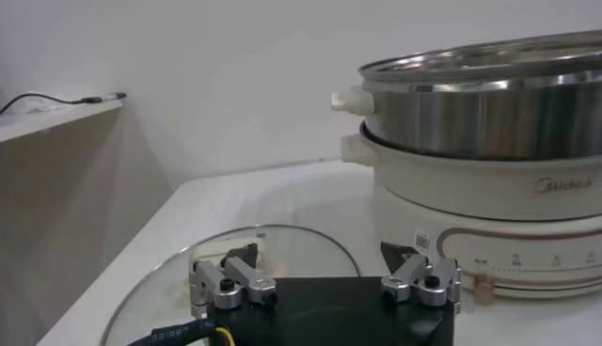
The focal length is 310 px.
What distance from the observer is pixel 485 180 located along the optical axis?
246 millimetres

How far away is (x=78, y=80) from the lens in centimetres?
65.8

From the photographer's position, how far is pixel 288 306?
0.148 meters

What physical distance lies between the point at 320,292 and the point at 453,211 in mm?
175

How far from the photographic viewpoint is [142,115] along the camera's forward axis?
0.687 metres

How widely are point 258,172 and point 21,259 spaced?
2.311 ft

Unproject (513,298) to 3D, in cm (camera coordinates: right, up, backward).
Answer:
(20.0, -11.4, -29.0)

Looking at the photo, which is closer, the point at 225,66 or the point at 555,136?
the point at 555,136

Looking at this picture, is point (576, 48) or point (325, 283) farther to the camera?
point (576, 48)

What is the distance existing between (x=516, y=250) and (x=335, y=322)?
0.676 ft

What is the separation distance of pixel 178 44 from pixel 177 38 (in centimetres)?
1.2

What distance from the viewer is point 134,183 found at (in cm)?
74.9

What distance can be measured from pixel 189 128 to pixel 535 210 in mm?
645

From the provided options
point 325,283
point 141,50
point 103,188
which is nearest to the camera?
point 325,283

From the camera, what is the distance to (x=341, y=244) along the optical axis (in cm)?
41.6

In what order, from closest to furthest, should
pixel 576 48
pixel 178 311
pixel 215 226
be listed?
pixel 178 311
pixel 576 48
pixel 215 226

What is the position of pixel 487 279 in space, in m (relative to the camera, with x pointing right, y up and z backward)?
(0.166, -0.090, -0.274)

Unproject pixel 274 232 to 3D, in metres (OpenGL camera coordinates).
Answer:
(-0.040, -0.080, -0.459)

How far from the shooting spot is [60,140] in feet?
2.307

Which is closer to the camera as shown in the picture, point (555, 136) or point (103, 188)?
point (555, 136)

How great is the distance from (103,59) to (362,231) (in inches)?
24.74

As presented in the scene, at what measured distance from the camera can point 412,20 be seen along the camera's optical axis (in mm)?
611

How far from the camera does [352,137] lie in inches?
15.24
